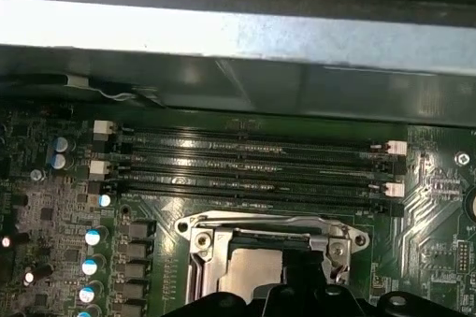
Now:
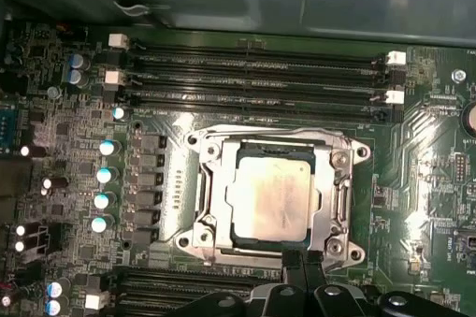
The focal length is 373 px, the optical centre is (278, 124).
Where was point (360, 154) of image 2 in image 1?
[358, 243]
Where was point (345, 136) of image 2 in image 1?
[343, 225]
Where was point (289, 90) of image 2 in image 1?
[284, 174]
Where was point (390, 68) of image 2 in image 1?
[390, 157]
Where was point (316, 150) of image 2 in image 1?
[312, 239]
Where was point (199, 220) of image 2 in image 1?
hidden
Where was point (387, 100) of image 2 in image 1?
[387, 192]
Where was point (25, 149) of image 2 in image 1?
[7, 240]
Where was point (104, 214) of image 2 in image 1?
[90, 306]
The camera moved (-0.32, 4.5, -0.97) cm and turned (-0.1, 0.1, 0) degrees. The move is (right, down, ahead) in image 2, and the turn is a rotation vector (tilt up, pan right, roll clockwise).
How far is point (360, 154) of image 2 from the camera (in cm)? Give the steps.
Same point in image 1: (358, 243)
Lens distortion: small
Without the rotation = (358, 243) rotated by (0.1, -0.1, 0) degrees = (357, 242)
Disparity in y = 242 − 154 = 88 px
Pixels from centre = 242 − 124 = 118 px
Depth = (focal length × move down − pixels from centre × move ahead) ÷ disparity = (373 × 4.5 − 118 × (-0.97)) ÷ 88 = (1678.5 − (-114.46)) ÷ 88 = 1792.96 ÷ 88 = 20.4 cm
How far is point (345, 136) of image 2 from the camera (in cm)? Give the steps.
Same point in image 1: (343, 225)
Lens distortion: small
Without the rotation = (343, 225) rotated by (0.1, -0.1, 0) degrees = (342, 224)
Disparity in y = 224 − 136 = 88 px
Pixels from centre = 224 − 124 = 100 px
Depth = (focal length × move down − pixels from centre × move ahead) ÷ disparity = (373 × 4.5 − 100 × (-0.97)) ÷ 88 = (1678.5 − (-97)) ÷ 88 = 1775.5 ÷ 88 = 20.2 cm
